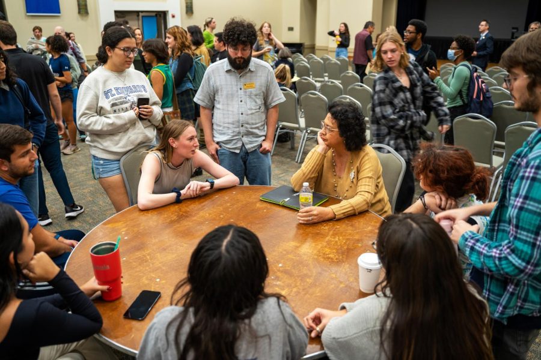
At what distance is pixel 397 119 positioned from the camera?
9.80 feet

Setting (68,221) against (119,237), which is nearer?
(119,237)

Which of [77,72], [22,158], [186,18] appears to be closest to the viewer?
[22,158]

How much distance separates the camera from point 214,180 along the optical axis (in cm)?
252

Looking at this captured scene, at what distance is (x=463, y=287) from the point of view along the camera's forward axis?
3.68ft

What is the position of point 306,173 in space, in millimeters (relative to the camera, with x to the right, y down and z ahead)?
(214, -37, 2463)

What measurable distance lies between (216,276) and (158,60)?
3.61 metres

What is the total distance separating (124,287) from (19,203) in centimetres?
74

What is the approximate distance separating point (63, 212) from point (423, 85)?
138 inches

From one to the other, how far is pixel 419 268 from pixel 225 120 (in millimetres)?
2224

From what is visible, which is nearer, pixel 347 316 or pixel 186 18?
pixel 347 316

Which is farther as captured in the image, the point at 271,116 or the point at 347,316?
the point at 271,116

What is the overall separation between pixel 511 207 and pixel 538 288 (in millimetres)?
310

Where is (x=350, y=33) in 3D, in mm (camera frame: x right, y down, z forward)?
(2466, -4498, 12859)

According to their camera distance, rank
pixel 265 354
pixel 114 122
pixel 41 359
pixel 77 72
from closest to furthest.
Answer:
pixel 265 354 → pixel 41 359 → pixel 114 122 → pixel 77 72

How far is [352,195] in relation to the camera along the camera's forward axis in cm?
242

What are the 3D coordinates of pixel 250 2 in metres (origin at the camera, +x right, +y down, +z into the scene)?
(-0.70, -6.21, 14.64)

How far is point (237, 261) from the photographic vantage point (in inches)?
42.1

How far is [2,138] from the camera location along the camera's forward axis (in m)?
2.05

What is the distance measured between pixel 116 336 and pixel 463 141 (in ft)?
11.8

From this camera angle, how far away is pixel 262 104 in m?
3.15

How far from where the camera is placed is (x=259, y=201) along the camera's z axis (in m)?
2.38

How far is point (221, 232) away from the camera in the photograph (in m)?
1.12
